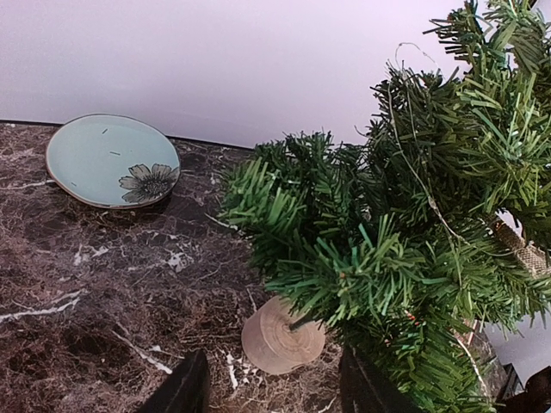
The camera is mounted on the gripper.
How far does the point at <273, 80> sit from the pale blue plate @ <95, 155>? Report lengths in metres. 0.337 m
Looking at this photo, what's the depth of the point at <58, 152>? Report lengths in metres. 0.322 m
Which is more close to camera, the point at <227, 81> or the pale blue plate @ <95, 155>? the pale blue plate @ <95, 155>
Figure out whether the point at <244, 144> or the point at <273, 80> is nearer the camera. the point at <273, 80>
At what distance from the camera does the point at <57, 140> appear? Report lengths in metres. 0.327 m
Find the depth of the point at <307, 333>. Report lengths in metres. 0.295 m
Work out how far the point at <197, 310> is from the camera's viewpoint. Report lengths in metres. 0.308 m
